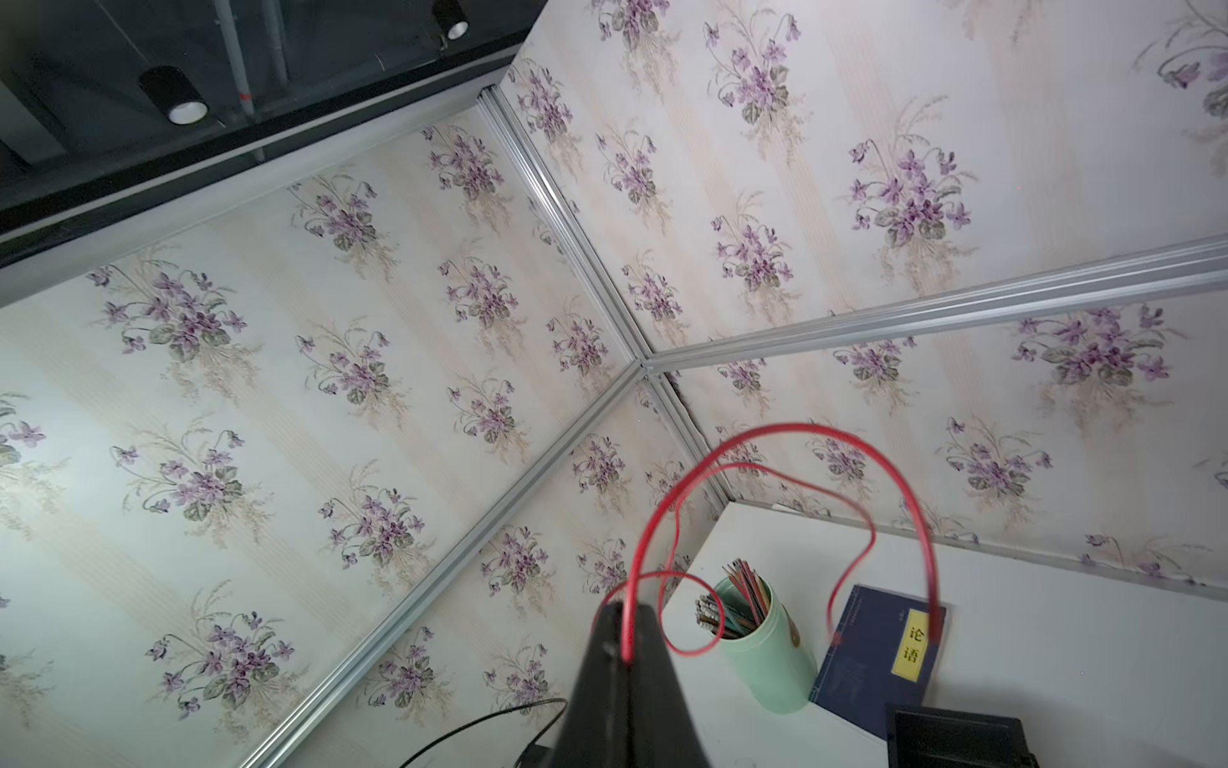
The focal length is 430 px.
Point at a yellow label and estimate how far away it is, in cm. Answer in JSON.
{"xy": [910, 654], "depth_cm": 57.4}
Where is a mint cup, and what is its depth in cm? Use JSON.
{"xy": [769, 657], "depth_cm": 57.6}
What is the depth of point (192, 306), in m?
0.54
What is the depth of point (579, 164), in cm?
74.7
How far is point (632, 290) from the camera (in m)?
0.86
